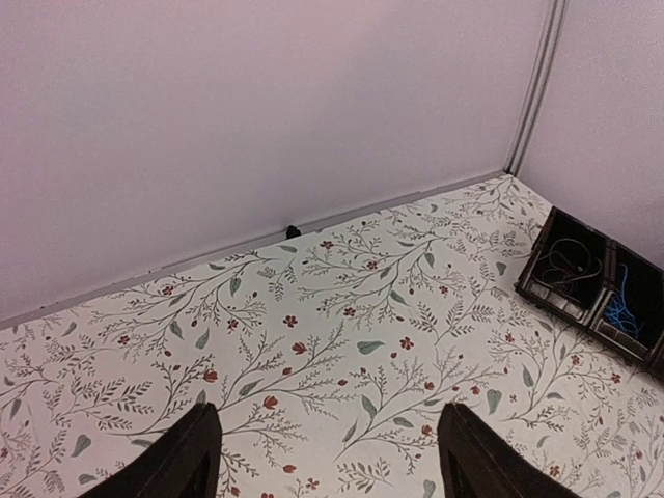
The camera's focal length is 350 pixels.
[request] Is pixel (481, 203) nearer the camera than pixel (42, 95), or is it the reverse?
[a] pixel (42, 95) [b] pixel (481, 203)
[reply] a
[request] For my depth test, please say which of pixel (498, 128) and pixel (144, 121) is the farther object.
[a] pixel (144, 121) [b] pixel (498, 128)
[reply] b
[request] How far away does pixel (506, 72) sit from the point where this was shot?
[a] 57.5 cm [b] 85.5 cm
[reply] a
